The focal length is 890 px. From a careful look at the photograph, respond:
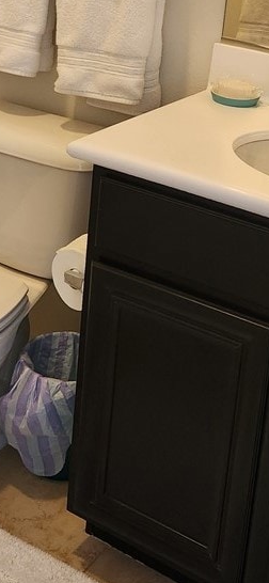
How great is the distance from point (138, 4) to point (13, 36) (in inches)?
12.6

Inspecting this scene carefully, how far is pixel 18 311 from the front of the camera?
6.19 feet

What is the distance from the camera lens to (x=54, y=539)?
6.07ft

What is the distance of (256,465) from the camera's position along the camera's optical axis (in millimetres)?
1494

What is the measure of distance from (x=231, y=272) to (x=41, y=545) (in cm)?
76

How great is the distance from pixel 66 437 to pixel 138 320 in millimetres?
464

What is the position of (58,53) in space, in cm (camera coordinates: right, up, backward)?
(-16, 50, -184)

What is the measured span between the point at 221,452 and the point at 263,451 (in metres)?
0.08

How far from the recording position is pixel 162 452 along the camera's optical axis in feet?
5.24

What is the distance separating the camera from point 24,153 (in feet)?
6.09

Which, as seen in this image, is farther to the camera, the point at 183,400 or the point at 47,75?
the point at 47,75

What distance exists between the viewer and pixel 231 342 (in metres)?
1.43

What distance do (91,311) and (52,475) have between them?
1.78 ft

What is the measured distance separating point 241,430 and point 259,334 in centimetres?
18

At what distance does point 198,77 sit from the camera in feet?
6.03

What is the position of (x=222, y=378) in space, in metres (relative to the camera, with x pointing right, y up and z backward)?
(0.14, -0.14, -1.46)

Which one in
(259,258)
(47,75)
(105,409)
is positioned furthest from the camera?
(47,75)

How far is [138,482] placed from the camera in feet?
5.44

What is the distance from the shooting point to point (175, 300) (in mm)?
1451

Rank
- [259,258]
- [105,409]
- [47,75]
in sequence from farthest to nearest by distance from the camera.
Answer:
[47,75]
[105,409]
[259,258]

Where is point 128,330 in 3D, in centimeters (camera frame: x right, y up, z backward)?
(-1, -6, -154)

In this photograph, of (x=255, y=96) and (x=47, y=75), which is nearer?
(x=255, y=96)
